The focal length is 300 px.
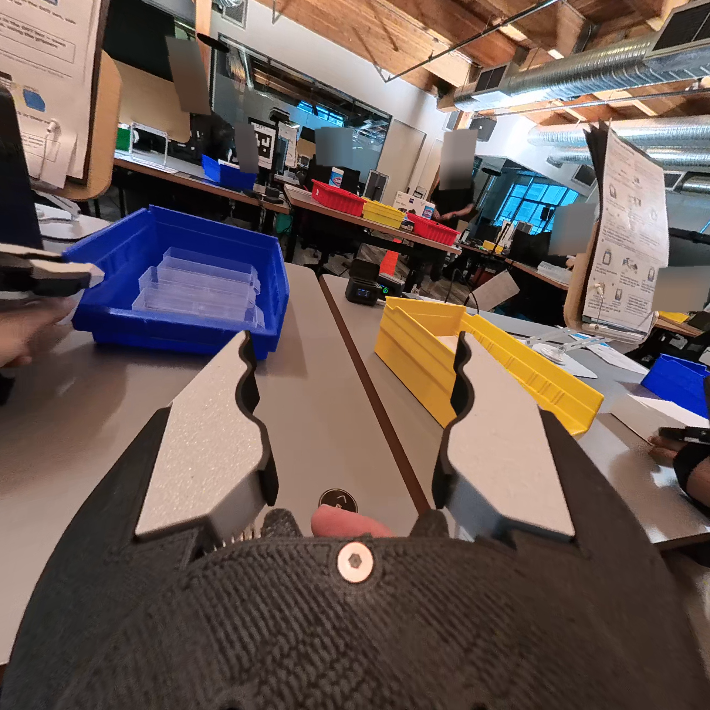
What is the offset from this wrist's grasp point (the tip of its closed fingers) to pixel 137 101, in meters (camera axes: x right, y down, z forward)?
(-0.992, -1.141, 1.207)

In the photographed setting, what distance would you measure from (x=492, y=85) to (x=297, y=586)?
6079mm

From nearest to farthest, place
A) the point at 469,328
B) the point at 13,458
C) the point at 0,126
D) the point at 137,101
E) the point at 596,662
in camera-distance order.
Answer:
the point at 596,662, the point at 13,458, the point at 0,126, the point at 469,328, the point at 137,101

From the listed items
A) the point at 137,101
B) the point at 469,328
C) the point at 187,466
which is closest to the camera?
the point at 187,466

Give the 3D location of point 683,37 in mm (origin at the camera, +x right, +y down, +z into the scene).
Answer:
(2570, -2486, 2330)

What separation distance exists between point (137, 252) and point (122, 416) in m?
0.286

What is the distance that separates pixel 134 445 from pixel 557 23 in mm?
5795

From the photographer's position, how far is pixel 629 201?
0.682m

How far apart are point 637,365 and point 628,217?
2.156ft

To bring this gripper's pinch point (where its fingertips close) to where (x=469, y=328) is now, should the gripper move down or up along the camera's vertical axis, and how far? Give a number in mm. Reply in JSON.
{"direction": "up", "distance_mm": 37}

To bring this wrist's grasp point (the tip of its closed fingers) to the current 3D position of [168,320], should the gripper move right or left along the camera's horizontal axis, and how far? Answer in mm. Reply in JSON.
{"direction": "left", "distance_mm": 202}

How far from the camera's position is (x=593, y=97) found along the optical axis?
14.668 feet

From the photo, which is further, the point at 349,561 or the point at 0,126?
the point at 0,126

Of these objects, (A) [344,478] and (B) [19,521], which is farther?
(A) [344,478]

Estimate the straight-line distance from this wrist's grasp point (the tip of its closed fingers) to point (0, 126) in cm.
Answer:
41.4

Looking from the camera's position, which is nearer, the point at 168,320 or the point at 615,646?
the point at 615,646

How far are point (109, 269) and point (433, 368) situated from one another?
1.394 ft

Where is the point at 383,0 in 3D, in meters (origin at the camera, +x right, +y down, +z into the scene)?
(0.386, -4.834, 4.062)

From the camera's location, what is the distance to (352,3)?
474.5 centimetres

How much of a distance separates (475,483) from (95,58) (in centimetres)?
74.8

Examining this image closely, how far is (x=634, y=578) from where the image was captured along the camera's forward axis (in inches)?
2.02

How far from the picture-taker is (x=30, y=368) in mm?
282

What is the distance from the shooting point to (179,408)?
0.280 ft

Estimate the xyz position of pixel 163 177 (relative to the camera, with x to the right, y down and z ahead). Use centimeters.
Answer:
(-93.2, -86.4, 144.9)

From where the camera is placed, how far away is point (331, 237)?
2397 mm

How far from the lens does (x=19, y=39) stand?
42.3 centimetres

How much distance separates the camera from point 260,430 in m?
0.079
